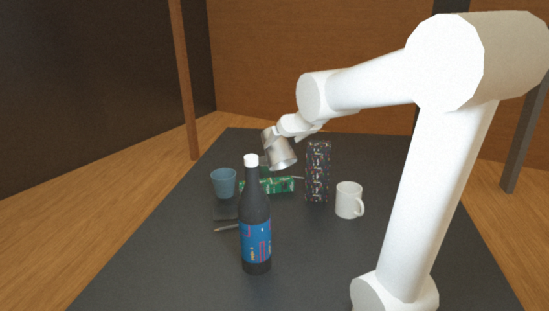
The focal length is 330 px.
From the viewpoint of this shot, is the mug at x=349, y=201 under 200 centimeters away? (Y/N) Y
Estimate how far from the lens the box at x=317, y=170 is. about 104 centimeters
Say the depth of pixel x=355, y=188. about 103 centimeters
Given pixel x=330, y=247 and the cup at x=224, y=185, return the one closer to the camera. pixel x=330, y=247
